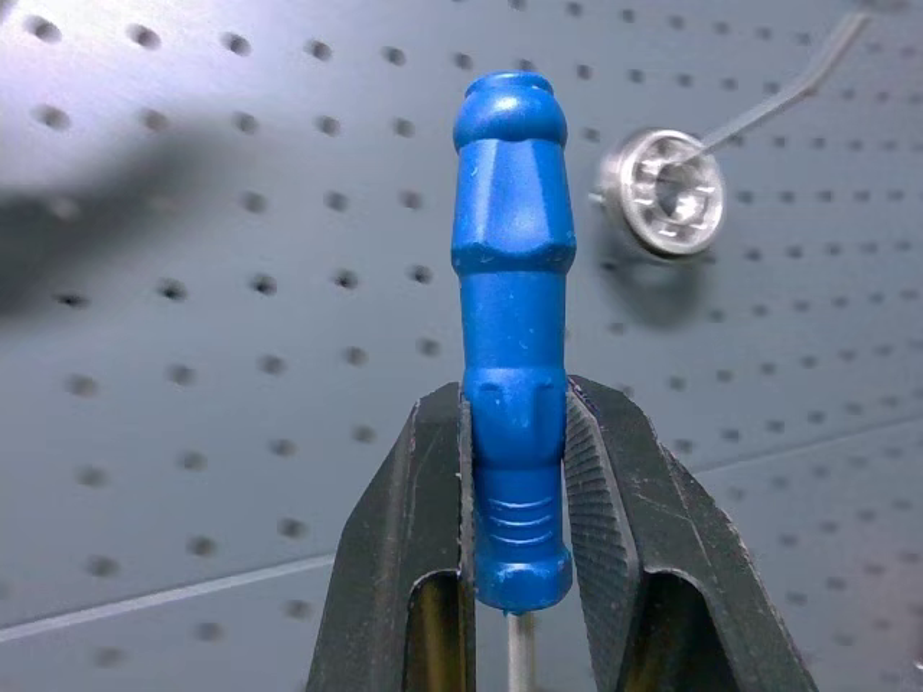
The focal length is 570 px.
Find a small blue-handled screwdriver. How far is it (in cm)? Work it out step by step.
Pixel: (514, 245)
Edges: (513, 72), (513, 616)
Apparent size = 616 - 72 = 544 px
Real size ≈ 9.2 cm
Distance = focal length * real size / apparent size = 570 * 9.2 / 544 = 9.6 cm
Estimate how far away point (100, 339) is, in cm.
17.1
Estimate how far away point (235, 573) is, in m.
0.18
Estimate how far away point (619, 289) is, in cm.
22.8
